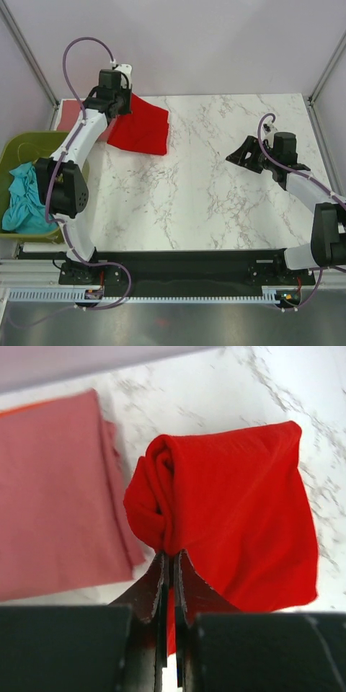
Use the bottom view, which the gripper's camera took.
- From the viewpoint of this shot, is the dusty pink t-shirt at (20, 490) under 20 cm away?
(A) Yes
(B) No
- (B)
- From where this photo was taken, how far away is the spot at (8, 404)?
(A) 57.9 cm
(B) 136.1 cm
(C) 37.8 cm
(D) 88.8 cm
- (C)
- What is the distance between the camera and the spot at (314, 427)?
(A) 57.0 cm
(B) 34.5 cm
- (B)
